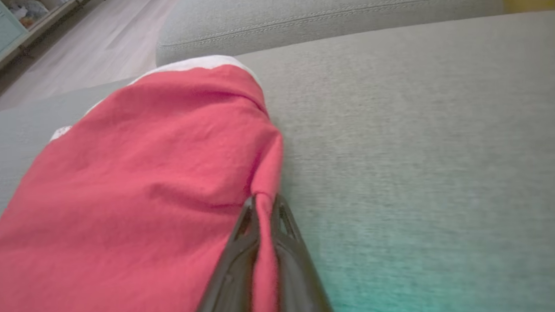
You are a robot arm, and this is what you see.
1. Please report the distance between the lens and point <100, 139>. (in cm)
About 12.4 centimeters.
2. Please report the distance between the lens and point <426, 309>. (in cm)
About 8.5 centimeters.
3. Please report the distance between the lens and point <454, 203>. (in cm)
About 10.9 centimeters.
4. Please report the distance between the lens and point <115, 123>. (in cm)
About 12.7 centimeters.
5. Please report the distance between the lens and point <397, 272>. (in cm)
About 9.4 centimeters.
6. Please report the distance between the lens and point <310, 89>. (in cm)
About 18.4 centimeters.
